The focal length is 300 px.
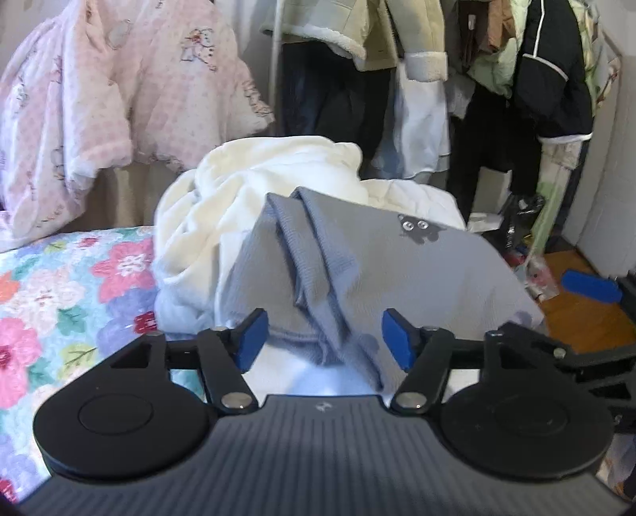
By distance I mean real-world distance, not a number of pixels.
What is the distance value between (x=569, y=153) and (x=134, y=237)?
6.751ft

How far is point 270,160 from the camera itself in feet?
1.356

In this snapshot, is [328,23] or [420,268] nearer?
[420,268]

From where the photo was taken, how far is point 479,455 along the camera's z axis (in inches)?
1.60

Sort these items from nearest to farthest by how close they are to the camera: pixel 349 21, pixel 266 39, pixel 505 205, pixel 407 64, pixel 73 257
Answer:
pixel 73 257, pixel 349 21, pixel 407 64, pixel 266 39, pixel 505 205

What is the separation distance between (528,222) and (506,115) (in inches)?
33.91

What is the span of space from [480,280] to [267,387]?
198 millimetres

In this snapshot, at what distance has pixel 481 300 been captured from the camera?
22.3cm

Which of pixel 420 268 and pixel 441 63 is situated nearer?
pixel 420 268

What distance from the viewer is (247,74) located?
681 millimetres

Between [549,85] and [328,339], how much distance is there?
3.239 ft

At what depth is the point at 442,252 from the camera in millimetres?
260

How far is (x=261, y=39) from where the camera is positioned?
2.785ft

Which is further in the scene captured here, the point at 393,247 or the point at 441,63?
the point at 441,63

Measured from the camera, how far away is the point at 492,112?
86.7 cm

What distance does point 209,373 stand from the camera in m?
0.071

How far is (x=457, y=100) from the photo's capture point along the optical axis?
0.825 m

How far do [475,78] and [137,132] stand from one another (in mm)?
1023

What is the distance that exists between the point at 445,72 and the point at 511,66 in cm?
33.2

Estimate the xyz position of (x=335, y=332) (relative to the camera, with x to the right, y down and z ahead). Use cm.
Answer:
(0.9, 5.9, 20.3)

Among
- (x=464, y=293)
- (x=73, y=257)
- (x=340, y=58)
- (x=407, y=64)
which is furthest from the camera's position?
(x=340, y=58)

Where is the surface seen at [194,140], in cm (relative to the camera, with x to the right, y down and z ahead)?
(-28.2, -23.8, 58.9)

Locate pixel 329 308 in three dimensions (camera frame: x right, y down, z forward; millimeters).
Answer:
(6, 45, 216)
